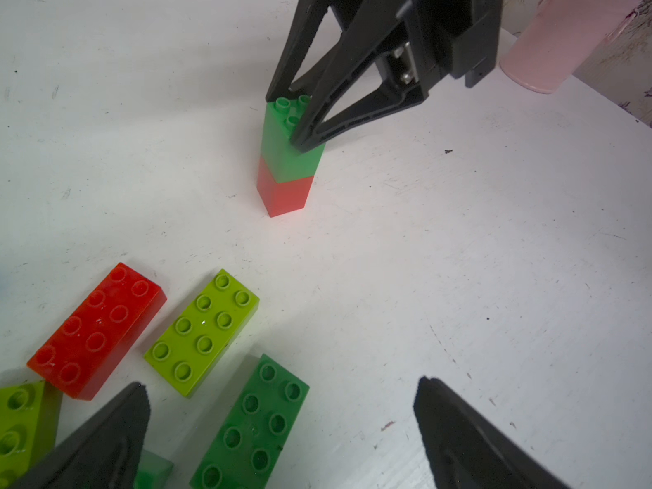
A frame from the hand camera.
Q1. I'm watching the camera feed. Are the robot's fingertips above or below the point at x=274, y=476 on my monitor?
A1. above

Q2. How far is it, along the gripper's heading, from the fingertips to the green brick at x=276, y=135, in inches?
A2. 4.8

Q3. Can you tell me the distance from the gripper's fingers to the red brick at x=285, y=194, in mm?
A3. 142

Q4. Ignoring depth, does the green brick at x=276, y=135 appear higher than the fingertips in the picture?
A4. yes

